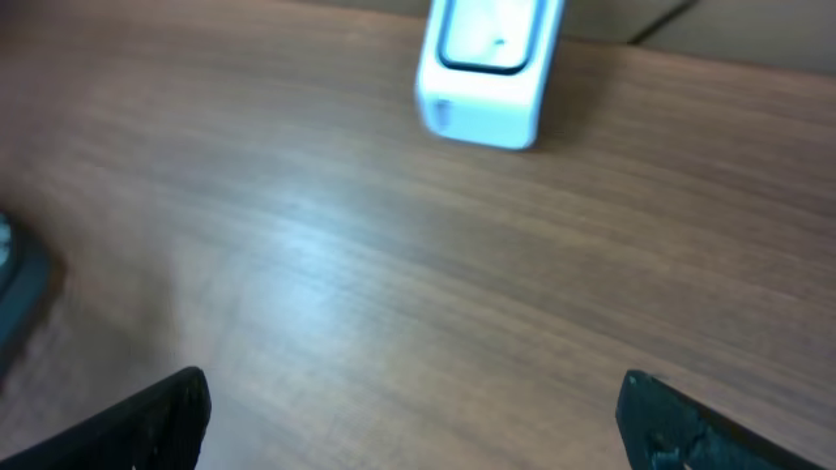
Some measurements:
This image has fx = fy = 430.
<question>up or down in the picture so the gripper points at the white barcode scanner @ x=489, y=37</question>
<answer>up</answer>
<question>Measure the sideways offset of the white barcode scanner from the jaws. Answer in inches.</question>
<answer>right: 2.0 inches</answer>
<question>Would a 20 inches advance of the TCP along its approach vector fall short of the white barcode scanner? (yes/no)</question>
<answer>no</answer>
